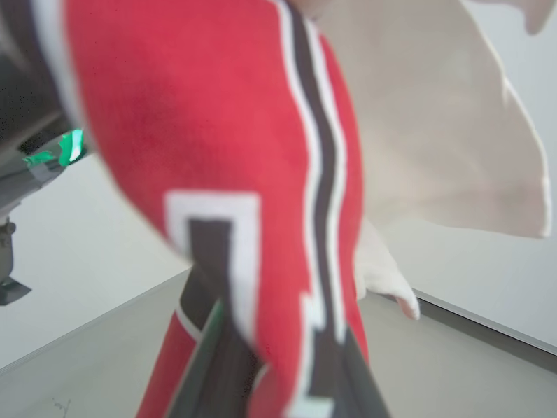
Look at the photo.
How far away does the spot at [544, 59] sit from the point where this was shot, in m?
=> ~0.548 metres
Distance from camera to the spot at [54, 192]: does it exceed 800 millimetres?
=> nope
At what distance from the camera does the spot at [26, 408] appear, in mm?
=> ~613 millimetres
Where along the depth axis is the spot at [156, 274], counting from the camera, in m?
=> ~0.849 metres
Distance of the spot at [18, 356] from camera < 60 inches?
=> yep
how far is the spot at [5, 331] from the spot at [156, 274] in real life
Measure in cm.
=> ~31.9 centimetres
